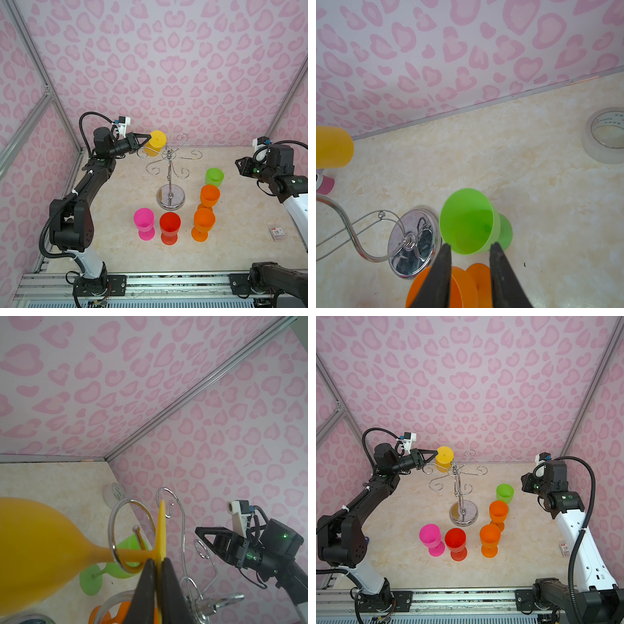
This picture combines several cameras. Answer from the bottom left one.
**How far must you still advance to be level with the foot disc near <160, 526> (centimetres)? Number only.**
3.5

